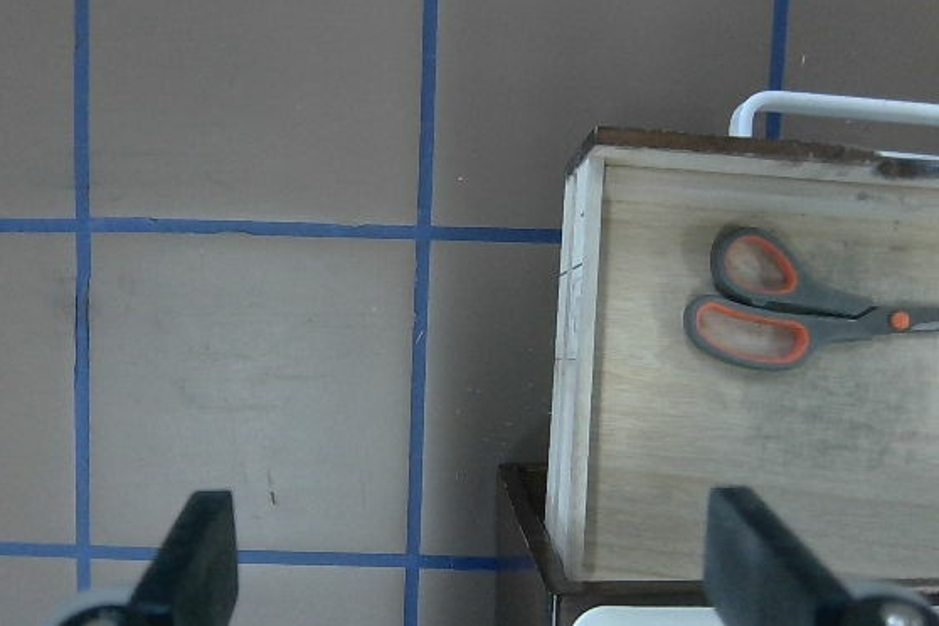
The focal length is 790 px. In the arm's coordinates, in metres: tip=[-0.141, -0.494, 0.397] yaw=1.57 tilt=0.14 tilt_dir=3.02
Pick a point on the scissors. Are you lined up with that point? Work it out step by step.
Scissors: pixel (779, 315)
Spot straight below the gripper: (434, 324)
Offset right in the picture ≈ 0.187 m
Offset up in the picture ≈ 0.014 m
Picture right, in the arm's axes = (cos(yaw), sin(yaw)) = (cos(1.57), sin(1.57)) = (0.001, 1.000)
Picture up, in the arm's axes = (-sin(yaw), cos(yaw)) = (-1.000, 0.001)
Move = offset right × picture right + offset up × picture up = 0.187 × (0.001, 1.000) + 0.014 × (-1.000, 0.001) = (-0.014, 0.187) m
Goal = tip + move = (-0.141, -0.494) + (-0.014, 0.187) = (-0.155, -0.307) m
Length of the move = √((-0.014)² + 0.187²) = 0.188 m
Lined up (within 0.02 m)? 0.188 ≥ 0.02, so no
